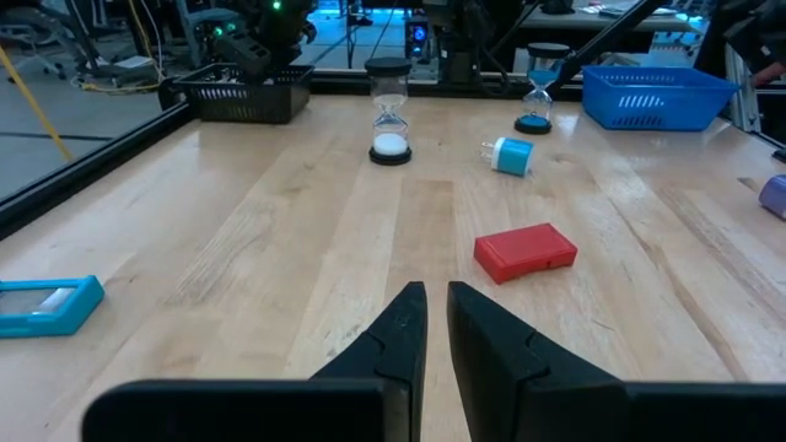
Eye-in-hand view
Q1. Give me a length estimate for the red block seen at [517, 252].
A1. roughly 6.4 centimeters

